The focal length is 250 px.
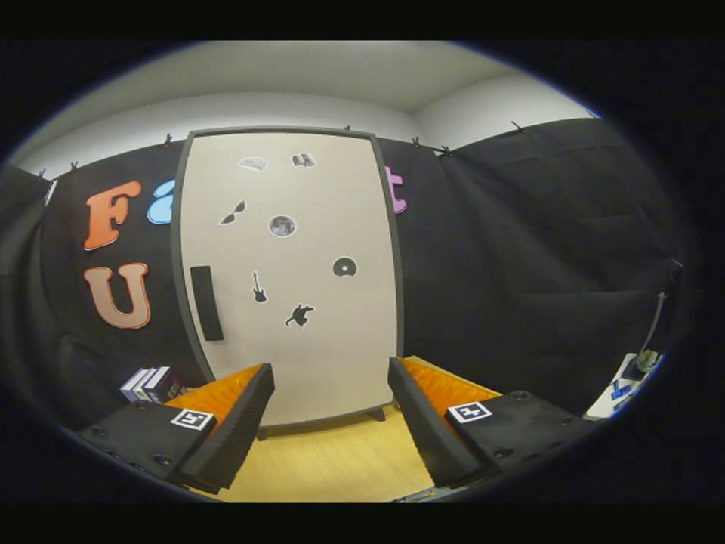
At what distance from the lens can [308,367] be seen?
0.420 m

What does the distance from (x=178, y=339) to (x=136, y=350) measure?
0.751 ft

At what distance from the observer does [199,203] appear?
0.333m

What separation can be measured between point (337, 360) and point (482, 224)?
3.469 ft

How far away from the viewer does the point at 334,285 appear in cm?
43.3

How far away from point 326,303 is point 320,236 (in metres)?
0.134

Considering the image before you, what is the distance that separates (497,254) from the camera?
1.078 meters

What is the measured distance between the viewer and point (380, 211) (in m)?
0.470

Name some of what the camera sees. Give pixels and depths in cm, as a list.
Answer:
- light wooden tabletop [332,461]: 39.2 cm
- tall white cabinet [289,272]: 40.0 cm
- black vertical handle [206,303]: 33.3 cm

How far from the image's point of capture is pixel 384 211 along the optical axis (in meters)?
0.474

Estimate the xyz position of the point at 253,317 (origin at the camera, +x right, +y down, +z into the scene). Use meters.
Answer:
(-0.180, 0.087, 0.376)

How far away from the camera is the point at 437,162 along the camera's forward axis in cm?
124.6

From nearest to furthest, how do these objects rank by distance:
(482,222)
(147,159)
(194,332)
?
(194,332), (147,159), (482,222)

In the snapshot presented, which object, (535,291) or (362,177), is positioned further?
(535,291)

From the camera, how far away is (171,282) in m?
0.719

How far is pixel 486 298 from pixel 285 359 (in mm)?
1048

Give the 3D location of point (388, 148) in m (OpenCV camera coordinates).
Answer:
(0.155, -0.722, 1.120)

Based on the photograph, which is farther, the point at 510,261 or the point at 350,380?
the point at 510,261
